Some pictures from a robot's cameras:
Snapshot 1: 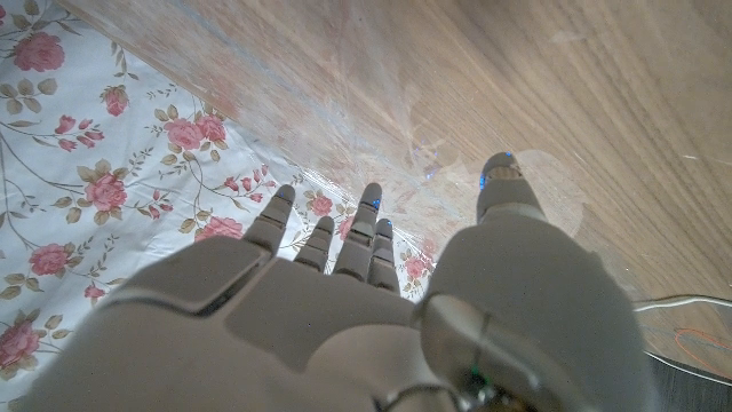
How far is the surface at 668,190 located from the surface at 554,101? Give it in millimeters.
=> 108 mm.
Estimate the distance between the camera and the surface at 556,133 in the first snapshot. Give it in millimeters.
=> 179 mm.
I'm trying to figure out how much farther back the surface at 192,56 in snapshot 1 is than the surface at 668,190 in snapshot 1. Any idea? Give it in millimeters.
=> 151 mm.
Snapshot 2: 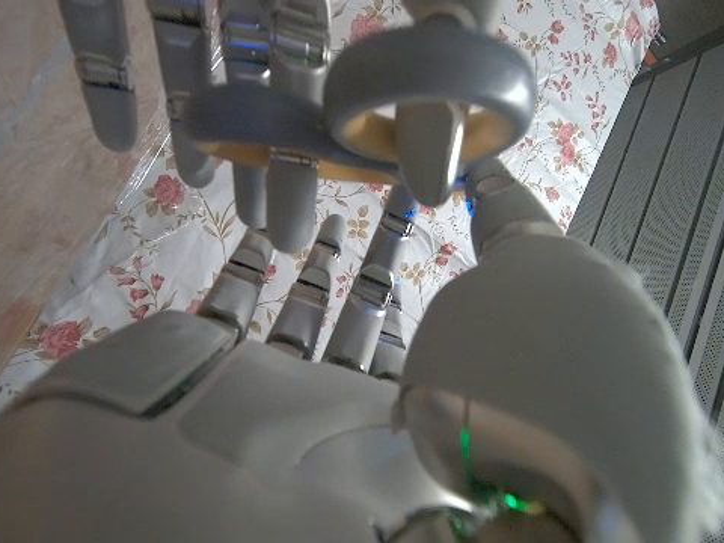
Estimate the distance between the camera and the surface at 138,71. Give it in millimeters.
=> 400 mm.
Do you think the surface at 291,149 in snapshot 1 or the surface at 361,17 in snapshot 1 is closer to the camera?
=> The surface at 361,17 in snapshot 1.
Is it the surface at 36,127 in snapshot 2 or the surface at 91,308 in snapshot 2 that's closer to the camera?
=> The surface at 36,127 in snapshot 2.
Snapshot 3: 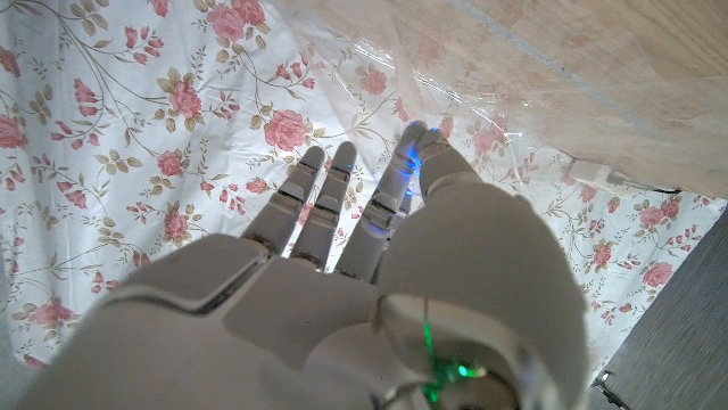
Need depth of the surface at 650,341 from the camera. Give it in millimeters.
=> 1425 mm.
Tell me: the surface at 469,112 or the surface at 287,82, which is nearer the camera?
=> The surface at 287,82.
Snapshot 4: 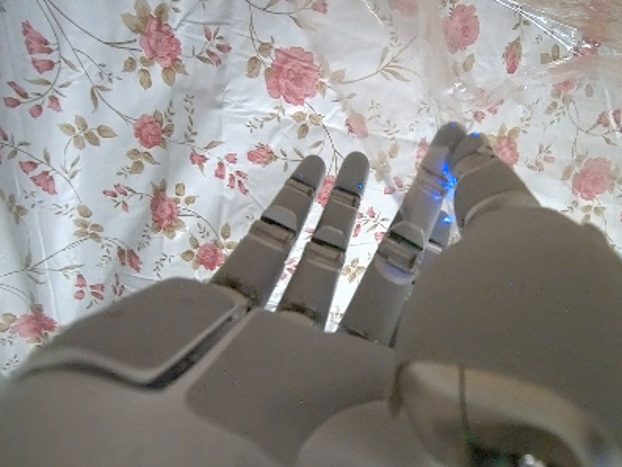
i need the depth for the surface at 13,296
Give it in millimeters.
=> 794 mm.
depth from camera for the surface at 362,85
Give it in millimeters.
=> 584 mm.
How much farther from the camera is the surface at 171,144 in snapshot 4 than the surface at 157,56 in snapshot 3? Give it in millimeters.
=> 184 mm.
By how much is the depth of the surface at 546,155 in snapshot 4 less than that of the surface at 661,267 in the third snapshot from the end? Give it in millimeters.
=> 710 mm.
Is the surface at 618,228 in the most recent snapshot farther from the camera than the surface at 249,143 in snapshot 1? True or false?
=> True.
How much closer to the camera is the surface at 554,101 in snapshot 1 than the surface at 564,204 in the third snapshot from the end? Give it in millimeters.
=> 702 mm.
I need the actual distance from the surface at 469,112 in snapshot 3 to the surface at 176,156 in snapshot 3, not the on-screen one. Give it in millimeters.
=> 655 mm.
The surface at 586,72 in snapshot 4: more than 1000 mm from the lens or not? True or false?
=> False.
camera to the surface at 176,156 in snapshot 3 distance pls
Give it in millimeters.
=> 537 mm.
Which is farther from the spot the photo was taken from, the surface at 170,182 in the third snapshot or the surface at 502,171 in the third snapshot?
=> The surface at 502,171 in the third snapshot.
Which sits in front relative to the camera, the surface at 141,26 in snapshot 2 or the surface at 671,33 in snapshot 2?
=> The surface at 141,26 in snapshot 2.
